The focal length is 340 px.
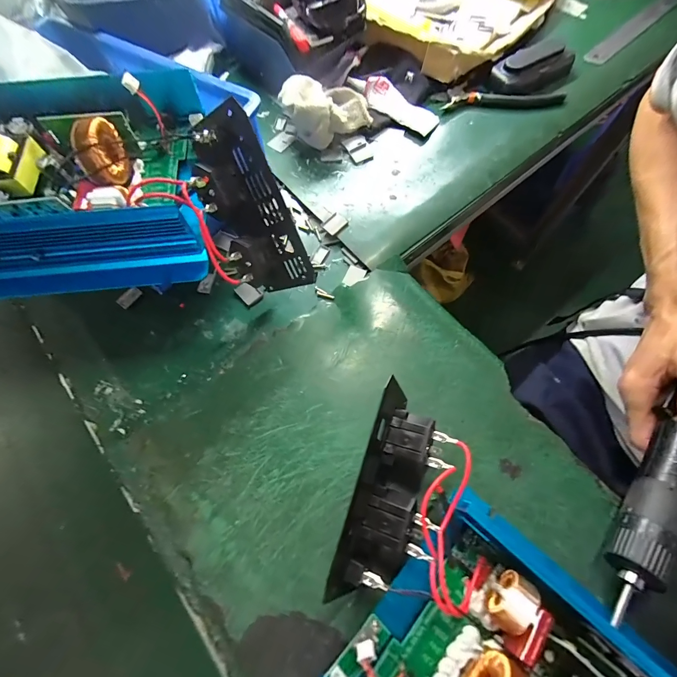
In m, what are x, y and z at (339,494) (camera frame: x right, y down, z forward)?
(0.001, 0.119, 0.261)

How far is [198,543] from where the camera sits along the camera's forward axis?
9.87 inches

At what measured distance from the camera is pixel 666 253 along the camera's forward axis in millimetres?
297

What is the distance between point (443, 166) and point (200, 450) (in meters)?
0.373

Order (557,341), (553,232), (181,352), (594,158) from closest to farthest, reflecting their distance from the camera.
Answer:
(181,352), (557,341), (594,158), (553,232)

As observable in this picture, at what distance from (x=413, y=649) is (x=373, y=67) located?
0.602m

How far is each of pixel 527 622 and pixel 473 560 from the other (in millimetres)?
42

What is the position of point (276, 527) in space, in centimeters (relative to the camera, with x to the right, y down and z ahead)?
(-4.6, 14.0, 25.4)

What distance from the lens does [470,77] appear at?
40.5 cm

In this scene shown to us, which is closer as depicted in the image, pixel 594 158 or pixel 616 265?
pixel 594 158

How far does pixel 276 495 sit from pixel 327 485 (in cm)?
4.0

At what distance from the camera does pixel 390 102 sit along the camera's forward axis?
15.77 inches

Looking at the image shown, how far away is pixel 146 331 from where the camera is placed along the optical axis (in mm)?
317

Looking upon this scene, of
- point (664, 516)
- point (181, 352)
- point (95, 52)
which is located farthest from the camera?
point (95, 52)

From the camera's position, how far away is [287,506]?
25.9 centimetres

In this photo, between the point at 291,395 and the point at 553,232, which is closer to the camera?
the point at 291,395

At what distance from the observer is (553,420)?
0.394 m

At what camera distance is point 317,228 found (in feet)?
1.152

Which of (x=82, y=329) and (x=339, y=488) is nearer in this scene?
(x=339, y=488)

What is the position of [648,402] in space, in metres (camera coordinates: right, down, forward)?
(0.251, 0.052, 0.278)

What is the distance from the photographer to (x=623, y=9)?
484mm

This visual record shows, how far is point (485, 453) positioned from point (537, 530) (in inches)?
2.38

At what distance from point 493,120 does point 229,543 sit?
1.668 feet
